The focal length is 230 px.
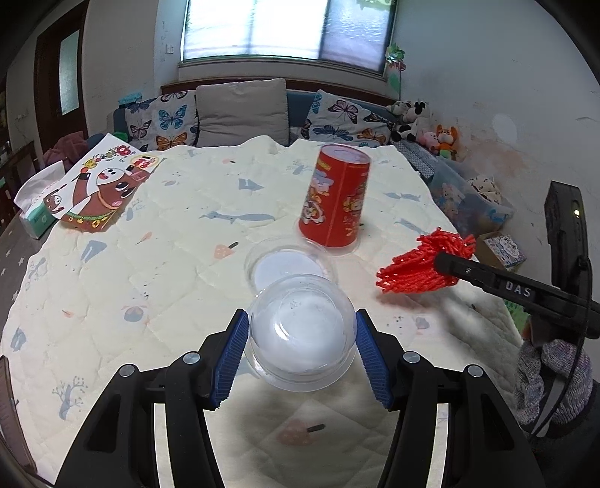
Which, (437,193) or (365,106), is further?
(365,106)

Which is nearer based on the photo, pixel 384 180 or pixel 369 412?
pixel 369 412

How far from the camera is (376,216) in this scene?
1.163 ft

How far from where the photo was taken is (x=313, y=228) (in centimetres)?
26.4

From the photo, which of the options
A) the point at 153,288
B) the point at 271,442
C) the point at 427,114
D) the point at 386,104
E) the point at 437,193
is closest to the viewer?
the point at 271,442

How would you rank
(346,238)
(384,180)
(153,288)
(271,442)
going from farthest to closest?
(384,180) → (346,238) → (153,288) → (271,442)

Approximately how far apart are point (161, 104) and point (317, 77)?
1437 millimetres

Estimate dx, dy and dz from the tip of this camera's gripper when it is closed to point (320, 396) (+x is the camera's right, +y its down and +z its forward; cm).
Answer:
(1.7, 8.0, 3.4)

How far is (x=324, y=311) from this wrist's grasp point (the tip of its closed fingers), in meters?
0.016

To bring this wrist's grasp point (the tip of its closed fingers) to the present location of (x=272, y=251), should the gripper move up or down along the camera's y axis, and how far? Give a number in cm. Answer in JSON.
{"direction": "up", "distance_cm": 3.9}

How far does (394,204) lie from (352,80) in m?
2.137

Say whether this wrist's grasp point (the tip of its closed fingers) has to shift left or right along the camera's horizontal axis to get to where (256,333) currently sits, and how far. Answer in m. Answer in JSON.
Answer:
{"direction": "left", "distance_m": 0.024}

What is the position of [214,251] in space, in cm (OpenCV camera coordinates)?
(-10.0, -0.5, 26.2)

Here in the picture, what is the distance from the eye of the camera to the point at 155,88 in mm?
1178

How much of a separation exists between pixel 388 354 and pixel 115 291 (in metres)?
0.274

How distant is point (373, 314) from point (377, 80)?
97.12 inches

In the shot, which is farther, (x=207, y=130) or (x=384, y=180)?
(x=207, y=130)

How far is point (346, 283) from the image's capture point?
0.251m

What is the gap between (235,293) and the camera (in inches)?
8.86

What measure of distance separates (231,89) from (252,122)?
286mm

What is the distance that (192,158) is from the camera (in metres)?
0.432

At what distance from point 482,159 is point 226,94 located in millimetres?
1586

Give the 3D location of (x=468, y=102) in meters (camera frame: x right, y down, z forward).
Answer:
(1.042, -0.941, 0.888)

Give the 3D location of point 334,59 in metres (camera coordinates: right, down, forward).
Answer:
(0.350, -1.932, 1.655)

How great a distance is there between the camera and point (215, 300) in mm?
217

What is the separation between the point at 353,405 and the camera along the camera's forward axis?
159 mm

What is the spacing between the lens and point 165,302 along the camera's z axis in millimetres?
206
